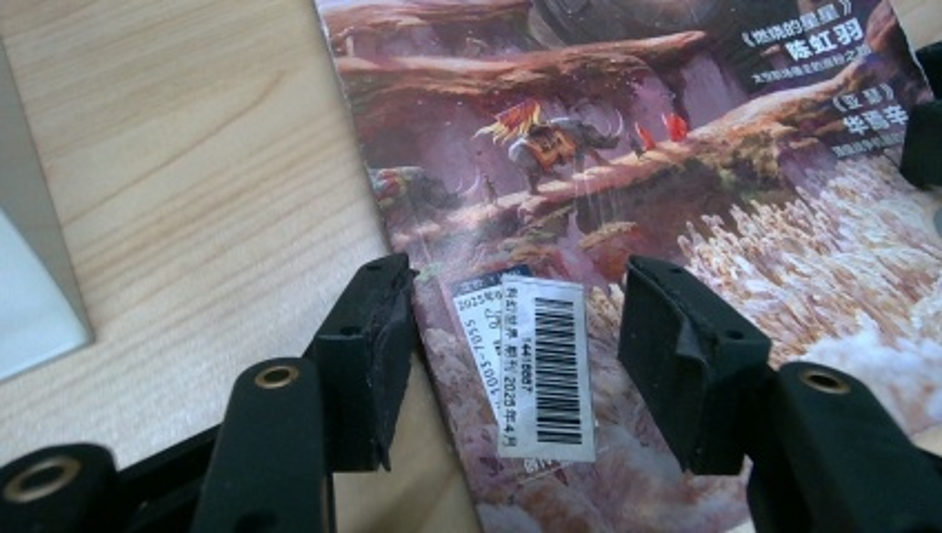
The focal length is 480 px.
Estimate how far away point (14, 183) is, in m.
0.11
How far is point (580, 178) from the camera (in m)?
0.12
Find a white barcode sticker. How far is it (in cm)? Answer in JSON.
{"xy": [534, 367], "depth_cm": 9.3}
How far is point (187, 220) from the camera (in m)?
0.12
